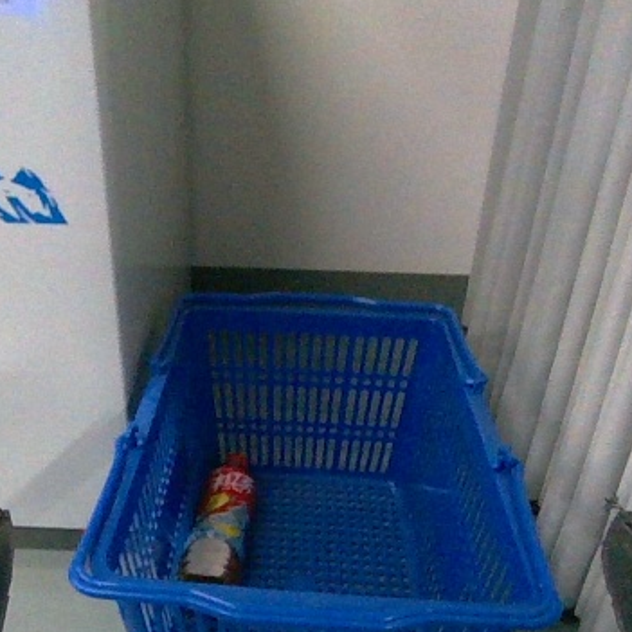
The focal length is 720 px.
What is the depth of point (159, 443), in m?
0.686
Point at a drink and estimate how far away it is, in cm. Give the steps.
Location: (222, 519)
Opposite edges: (200, 512), (246, 528)
Apparent size = sqrt((246 - 200)^2 + (528 - 512)^2) = 49 px
Physical size ≈ 5.5 cm
Depth = focal length * physical size / apparent size = 720 * 5.5 / 49 = 80.8 cm
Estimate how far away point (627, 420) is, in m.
0.619
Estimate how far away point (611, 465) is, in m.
0.652
